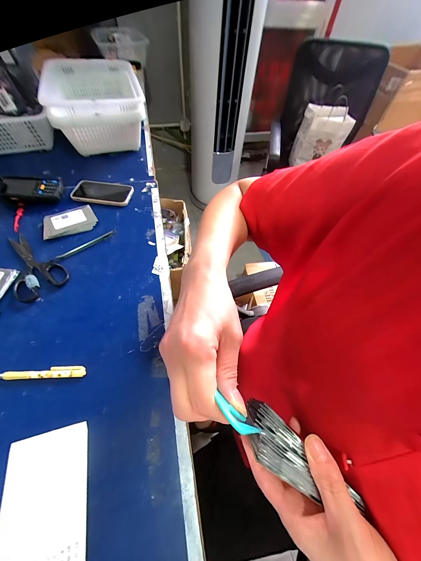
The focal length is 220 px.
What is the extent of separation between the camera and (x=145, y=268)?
47.0 centimetres

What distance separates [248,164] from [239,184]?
2.036 metres

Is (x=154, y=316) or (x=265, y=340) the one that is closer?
(x=265, y=340)

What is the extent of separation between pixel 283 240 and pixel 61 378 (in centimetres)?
40.2

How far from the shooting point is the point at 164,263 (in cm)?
47.8

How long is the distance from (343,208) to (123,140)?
29.30 inches

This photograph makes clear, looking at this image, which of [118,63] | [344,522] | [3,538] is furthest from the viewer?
[118,63]

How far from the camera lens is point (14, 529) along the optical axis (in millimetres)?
259

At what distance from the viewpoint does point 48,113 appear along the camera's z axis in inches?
23.13

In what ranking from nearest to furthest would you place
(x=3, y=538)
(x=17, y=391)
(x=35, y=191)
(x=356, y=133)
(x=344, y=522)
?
(x=344, y=522) < (x=3, y=538) < (x=17, y=391) < (x=35, y=191) < (x=356, y=133)

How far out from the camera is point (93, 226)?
524 mm

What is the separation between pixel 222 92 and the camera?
3.658ft

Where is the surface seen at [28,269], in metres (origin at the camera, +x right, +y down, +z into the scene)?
(-0.379, -0.022, 0.448)

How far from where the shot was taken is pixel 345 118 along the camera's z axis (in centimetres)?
109.2

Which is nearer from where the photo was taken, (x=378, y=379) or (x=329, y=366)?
(x=378, y=379)

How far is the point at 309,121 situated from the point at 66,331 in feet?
4.732

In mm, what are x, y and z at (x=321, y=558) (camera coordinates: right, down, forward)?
(82, 206, 159)

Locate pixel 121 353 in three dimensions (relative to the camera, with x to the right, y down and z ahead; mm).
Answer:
(-152, 126, 368)

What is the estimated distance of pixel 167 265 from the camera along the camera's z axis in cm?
47.6

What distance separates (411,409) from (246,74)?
4.738ft

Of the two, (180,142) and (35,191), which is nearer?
(35,191)

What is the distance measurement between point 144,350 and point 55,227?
37.5 cm

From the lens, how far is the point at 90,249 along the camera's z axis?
1.611 ft
